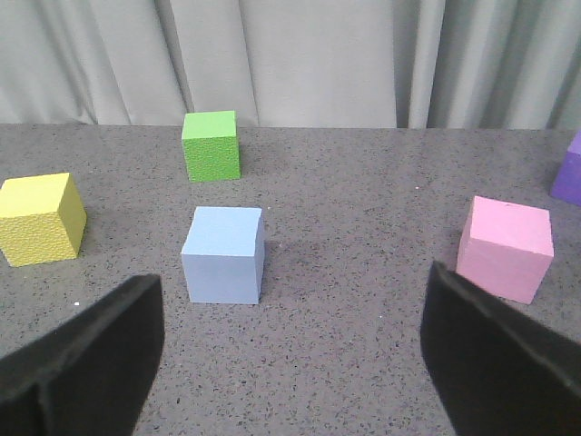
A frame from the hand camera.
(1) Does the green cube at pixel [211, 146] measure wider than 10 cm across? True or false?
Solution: false
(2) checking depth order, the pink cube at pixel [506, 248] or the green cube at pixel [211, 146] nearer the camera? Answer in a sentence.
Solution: In this photo, of the pink cube at pixel [506, 248] and the green cube at pixel [211, 146], the one closer to the camera is the pink cube.
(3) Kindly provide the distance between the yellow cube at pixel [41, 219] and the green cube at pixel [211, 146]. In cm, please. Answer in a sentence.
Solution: The Euclidean distance from the yellow cube at pixel [41, 219] to the green cube at pixel [211, 146] measures 18.6 cm.
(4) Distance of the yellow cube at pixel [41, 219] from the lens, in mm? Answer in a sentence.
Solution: The camera sees the yellow cube at pixel [41, 219] at a depth of 402 mm.
